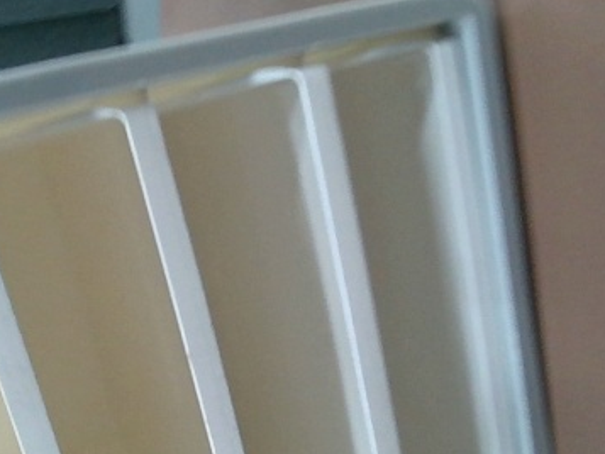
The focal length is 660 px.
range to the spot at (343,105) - 11.1 in
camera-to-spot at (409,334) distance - 12.9 in
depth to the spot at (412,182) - 12.3 in
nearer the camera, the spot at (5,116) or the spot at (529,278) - The spot at (5,116)
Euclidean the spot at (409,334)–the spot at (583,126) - 4.8 in
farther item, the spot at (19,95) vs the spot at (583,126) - The spot at (583,126)
